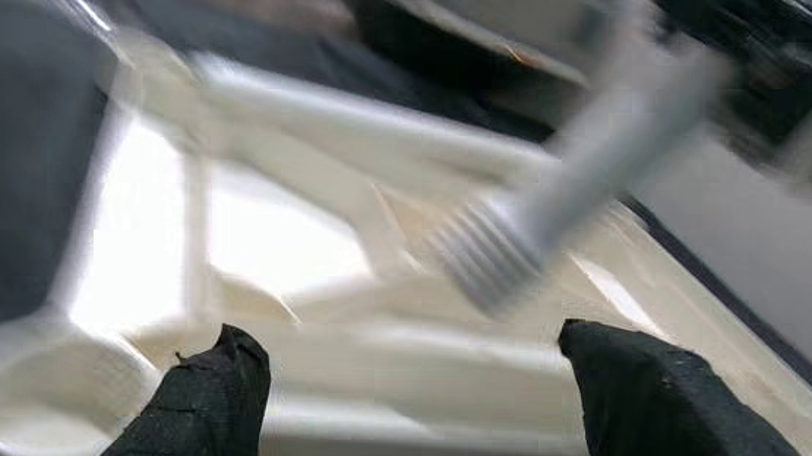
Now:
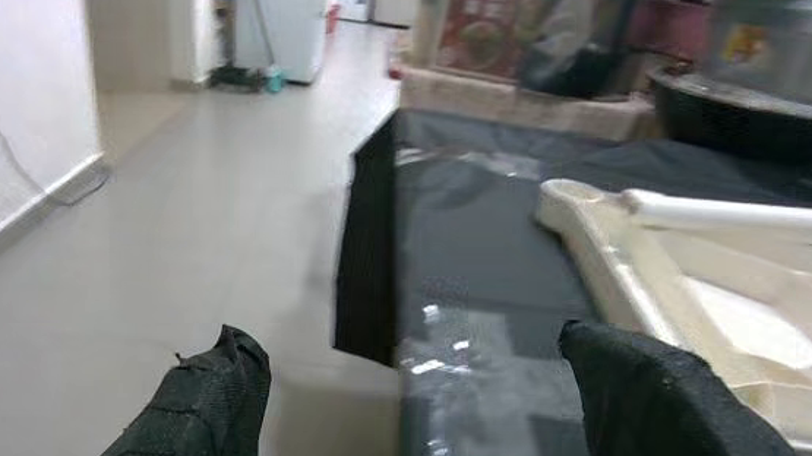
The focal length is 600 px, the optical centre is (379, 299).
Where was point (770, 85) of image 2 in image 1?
out of view
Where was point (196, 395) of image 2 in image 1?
on the gripper
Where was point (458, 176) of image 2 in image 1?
[12, 15]
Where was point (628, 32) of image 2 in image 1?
out of view
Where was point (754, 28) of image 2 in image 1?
out of view
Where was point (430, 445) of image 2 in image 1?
out of view
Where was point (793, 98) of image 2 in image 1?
[467, 17]
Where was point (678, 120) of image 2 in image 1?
[363, 22]
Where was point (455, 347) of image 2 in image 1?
out of view
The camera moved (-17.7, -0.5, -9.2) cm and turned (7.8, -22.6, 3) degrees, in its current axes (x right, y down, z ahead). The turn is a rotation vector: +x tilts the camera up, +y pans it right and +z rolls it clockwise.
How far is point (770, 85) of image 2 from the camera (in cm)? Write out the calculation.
Match in image 1: out of view, so can't triangulate
Estimated depth: about 88.3 cm
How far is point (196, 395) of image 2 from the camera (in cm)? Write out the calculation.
Match in image 1: it moves with the camera, so can't triangulate
Estimated depth: about 7.9 cm
